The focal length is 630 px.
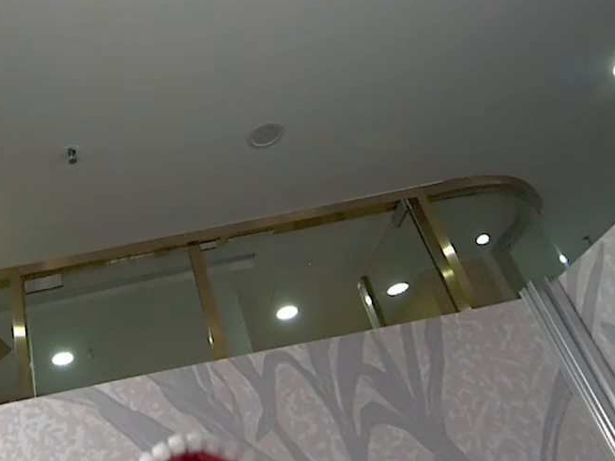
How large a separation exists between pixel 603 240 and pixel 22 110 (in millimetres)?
1561

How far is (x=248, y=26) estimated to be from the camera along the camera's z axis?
1.863 meters

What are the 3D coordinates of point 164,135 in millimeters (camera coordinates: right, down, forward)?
(-493, -301, 2123)

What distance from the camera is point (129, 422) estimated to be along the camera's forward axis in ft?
2.381

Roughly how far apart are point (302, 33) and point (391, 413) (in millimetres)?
1399

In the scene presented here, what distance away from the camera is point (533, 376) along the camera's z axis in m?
0.857

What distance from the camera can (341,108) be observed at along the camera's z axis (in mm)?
2356

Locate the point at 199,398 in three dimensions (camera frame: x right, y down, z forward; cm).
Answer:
(-13.2, 18.5, 75.6)

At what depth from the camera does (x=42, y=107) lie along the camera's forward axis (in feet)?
5.924

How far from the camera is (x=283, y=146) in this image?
242.5 cm

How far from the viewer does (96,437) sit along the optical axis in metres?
0.709

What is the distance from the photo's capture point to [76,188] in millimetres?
2191

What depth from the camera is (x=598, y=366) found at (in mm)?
845

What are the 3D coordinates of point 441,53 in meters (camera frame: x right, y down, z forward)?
(0.419, -0.562, 2.295)
